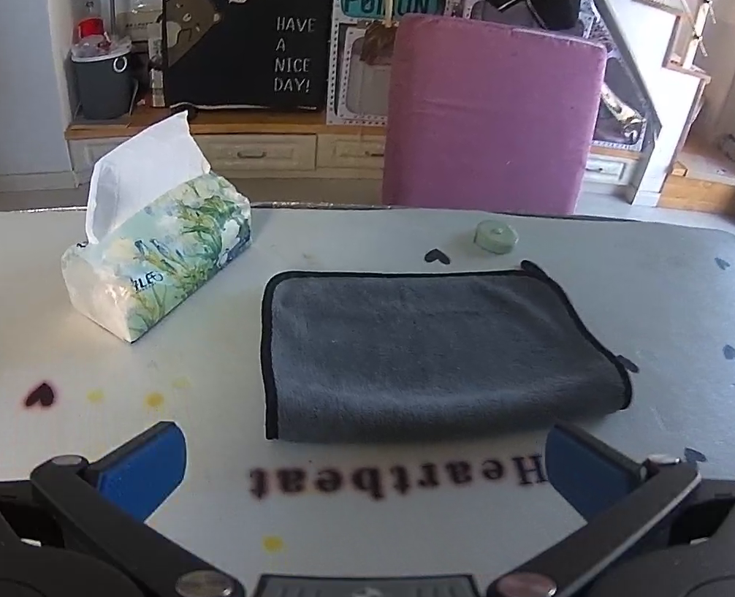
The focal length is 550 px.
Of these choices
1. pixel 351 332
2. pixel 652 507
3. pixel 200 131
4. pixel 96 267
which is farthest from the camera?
pixel 200 131

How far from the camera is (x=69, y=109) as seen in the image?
1807mm

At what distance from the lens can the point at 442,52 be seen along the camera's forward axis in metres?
1.562

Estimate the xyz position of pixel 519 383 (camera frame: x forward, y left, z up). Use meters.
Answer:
(0.436, -0.126, -0.070)

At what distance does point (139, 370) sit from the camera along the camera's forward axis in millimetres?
421

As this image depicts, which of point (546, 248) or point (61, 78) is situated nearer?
point (546, 248)

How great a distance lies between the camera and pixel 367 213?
2.056 feet

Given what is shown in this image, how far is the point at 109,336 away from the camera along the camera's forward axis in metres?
0.442

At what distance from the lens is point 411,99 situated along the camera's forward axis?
5.424 feet

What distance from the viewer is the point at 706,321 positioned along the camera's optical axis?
0.545 m

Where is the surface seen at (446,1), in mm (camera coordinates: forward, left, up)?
(1672, -273, 1028)

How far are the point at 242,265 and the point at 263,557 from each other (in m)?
0.298

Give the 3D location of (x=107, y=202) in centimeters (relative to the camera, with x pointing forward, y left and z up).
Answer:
(41.2, 21.7, 8.0)

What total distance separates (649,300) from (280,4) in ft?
5.389

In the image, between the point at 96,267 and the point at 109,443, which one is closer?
the point at 109,443

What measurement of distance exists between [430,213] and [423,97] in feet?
3.739

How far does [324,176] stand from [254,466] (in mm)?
1815

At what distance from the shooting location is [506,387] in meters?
0.429

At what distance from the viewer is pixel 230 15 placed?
169.8 cm

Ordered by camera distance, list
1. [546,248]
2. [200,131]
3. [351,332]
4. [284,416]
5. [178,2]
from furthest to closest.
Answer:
1. [200,131]
2. [178,2]
3. [546,248]
4. [351,332]
5. [284,416]

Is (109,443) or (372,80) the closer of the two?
(109,443)

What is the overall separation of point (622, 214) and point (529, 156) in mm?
701

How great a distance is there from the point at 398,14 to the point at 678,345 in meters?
1.560
